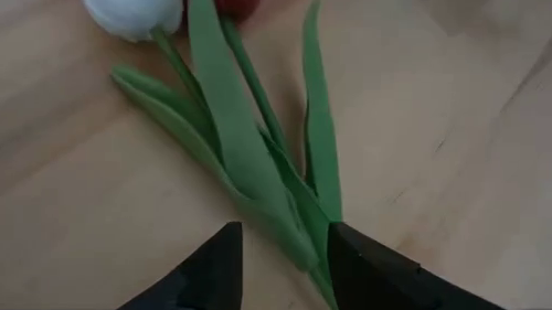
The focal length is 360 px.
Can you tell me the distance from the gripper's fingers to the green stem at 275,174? around 2.5 cm
